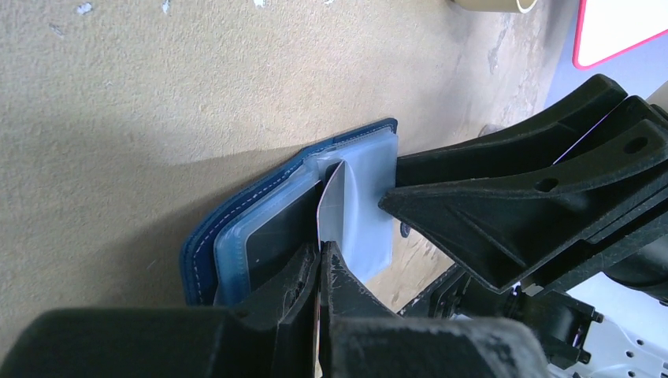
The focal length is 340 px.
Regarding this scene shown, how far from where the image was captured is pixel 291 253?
0.476 feet

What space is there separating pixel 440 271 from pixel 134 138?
0.377 metres

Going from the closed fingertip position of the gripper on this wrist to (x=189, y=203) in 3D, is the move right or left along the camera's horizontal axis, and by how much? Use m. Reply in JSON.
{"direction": "left", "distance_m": 0.045}

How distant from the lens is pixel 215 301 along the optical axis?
11.9 cm

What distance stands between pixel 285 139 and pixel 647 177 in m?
0.142

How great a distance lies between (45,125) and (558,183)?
175 millimetres

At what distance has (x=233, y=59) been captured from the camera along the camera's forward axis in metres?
0.115

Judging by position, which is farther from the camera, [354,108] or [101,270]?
[354,108]

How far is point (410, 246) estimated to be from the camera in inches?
11.83

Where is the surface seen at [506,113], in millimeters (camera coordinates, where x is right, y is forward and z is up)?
(204, 412, 97)

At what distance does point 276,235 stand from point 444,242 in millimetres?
98

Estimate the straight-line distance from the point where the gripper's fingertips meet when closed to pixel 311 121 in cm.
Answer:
5.8

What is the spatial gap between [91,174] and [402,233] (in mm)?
223

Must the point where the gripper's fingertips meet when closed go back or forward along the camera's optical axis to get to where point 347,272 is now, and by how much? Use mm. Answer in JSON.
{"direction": "back", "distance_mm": 44}

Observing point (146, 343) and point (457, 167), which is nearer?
point (146, 343)

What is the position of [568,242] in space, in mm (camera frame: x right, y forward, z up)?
(102, 149, -22)

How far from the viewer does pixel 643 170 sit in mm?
124

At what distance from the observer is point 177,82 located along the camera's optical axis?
103 millimetres

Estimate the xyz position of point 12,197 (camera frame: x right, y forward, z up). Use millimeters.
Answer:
(-80, 82, -1)

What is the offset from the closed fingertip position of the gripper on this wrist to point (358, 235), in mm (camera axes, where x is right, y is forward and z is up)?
(18, 45, 1)

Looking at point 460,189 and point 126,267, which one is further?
point 460,189

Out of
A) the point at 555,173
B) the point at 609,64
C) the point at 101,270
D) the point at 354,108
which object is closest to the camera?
the point at 101,270

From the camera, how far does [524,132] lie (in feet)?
0.598

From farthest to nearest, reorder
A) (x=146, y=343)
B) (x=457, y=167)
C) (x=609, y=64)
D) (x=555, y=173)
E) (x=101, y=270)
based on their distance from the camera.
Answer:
(x=609, y=64)
(x=457, y=167)
(x=555, y=173)
(x=101, y=270)
(x=146, y=343)

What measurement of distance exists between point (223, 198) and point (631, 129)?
6.45 inches

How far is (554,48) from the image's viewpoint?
1.688 feet

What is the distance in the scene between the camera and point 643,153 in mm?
123
